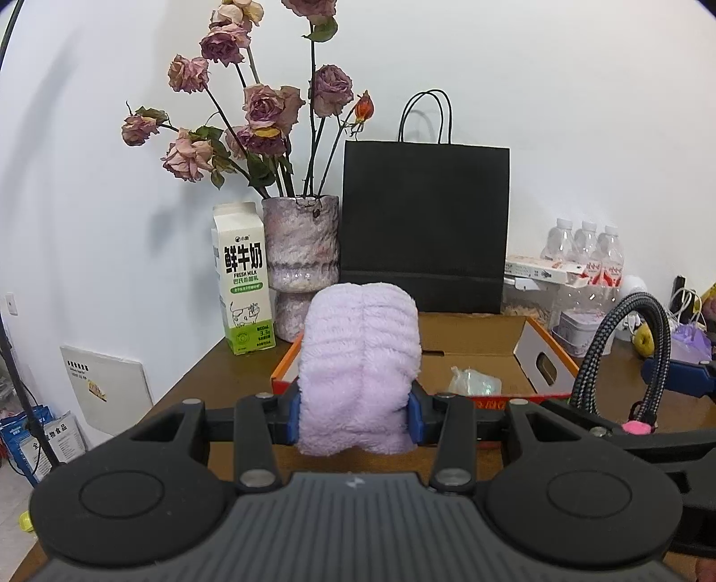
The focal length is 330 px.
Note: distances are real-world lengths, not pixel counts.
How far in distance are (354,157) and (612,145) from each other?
0.54m

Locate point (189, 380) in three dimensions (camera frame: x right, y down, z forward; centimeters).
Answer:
(-23.8, 11.7, 42.3)

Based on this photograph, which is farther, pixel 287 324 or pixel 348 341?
pixel 287 324

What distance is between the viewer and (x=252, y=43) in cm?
50.1

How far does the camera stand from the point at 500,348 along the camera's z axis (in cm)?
49.4

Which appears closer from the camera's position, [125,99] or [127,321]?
[125,99]

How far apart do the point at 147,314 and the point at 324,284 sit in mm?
503

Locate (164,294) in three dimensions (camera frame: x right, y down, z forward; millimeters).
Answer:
(-442, -8, 681)

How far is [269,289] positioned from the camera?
0.56 m

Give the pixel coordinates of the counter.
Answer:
[215, 381]

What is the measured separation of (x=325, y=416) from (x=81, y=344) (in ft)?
3.50

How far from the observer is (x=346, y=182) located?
18.71 inches

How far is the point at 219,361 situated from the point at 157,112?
1.366 ft

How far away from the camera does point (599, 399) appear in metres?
0.35

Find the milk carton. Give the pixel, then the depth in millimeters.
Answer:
(244,287), 485 millimeters

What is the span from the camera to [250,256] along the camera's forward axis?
18.86 inches

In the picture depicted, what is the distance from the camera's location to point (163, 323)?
70.3 cm

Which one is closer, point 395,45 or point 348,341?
point 348,341

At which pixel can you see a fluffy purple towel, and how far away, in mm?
(360, 367), 124 mm

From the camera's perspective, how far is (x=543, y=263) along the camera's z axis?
486mm
